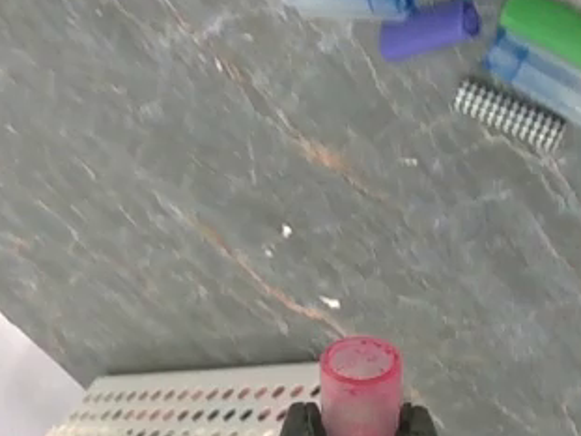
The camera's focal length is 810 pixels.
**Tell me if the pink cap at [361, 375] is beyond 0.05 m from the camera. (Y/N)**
Y.

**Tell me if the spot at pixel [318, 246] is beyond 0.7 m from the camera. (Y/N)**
N.

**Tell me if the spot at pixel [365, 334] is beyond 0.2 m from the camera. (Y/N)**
Y.

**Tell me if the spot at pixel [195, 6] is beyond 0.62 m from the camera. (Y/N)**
N.

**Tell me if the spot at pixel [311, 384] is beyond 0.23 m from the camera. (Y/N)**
Y.

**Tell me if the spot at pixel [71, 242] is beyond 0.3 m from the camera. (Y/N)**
Y.

